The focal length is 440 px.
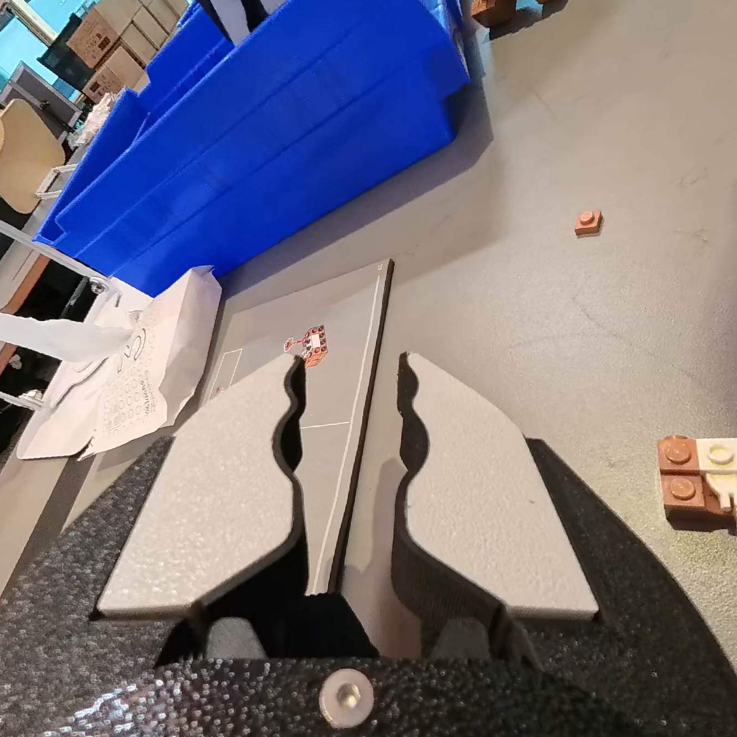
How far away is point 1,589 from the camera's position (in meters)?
0.30

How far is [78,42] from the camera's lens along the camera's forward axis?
7.176ft

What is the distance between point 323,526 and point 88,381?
333 mm

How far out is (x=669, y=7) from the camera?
0.22 m

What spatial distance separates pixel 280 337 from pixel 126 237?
0.15m

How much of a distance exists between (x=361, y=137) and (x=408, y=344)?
133 millimetres

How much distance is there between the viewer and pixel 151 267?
336 millimetres

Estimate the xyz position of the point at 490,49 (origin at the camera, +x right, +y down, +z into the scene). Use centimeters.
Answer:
(7.4, -19.5, 29.2)

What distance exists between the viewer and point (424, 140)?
0.26 metres

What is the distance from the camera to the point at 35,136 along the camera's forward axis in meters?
1.61

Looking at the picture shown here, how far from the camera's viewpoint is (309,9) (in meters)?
0.20

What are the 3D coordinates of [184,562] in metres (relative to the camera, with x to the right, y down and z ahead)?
(-0.028, 0.030, 0.065)

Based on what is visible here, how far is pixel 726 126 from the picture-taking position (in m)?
0.17

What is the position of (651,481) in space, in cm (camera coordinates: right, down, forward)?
(7.8, 3.3, 12.5)

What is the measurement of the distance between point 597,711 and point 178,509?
65 mm

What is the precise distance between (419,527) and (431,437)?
0.02m

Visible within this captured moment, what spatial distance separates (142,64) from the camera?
222.6 centimetres
